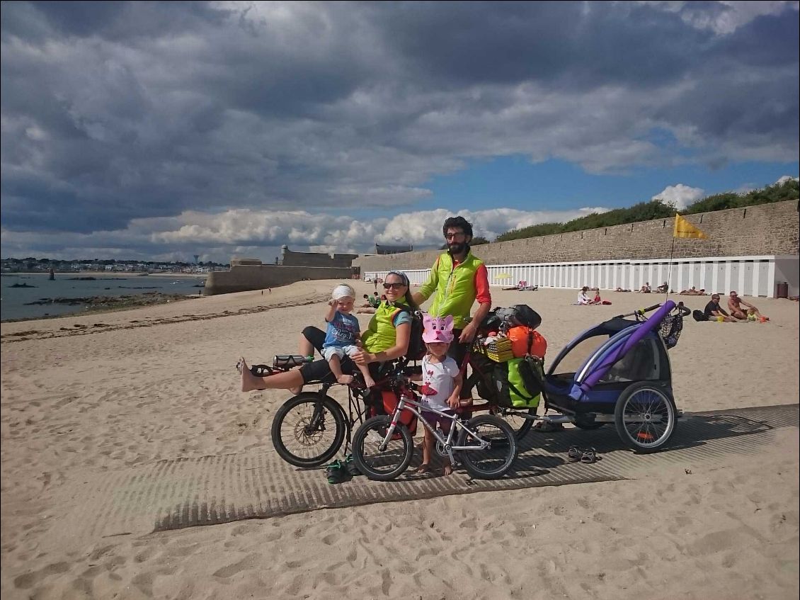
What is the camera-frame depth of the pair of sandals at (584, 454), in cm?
469.1
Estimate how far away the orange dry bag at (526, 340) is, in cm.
468.8
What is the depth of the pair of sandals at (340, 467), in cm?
441.8
